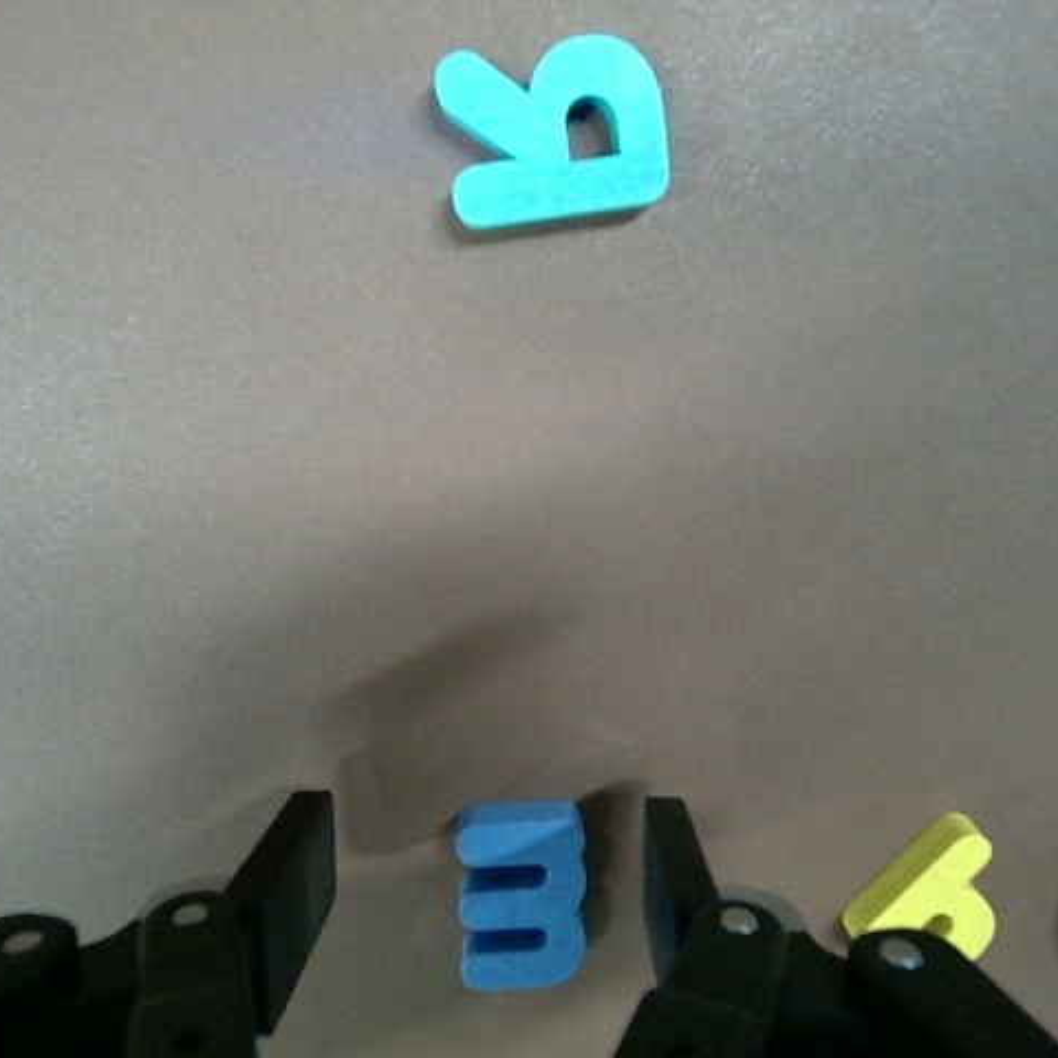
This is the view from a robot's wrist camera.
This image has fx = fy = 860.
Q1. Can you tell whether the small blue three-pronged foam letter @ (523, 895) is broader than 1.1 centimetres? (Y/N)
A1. Y

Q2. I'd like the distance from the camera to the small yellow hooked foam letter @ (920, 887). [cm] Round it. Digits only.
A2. 17

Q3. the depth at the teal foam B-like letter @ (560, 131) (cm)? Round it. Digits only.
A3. 13

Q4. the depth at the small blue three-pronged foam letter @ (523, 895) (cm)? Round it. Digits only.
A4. 16

